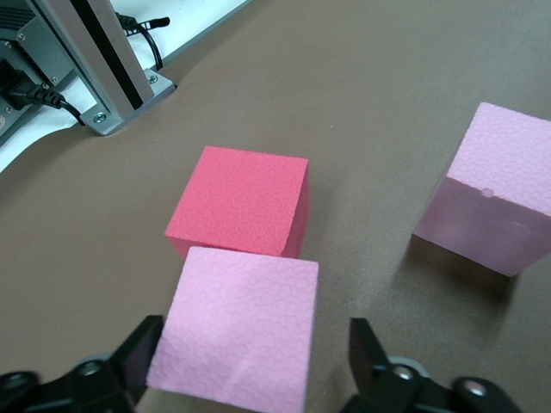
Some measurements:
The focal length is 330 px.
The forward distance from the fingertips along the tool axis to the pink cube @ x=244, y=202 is 1 cm.
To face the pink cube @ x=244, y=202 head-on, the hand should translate 1 cm left and 7 cm up.
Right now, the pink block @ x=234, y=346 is 3 cm from the gripper tips.
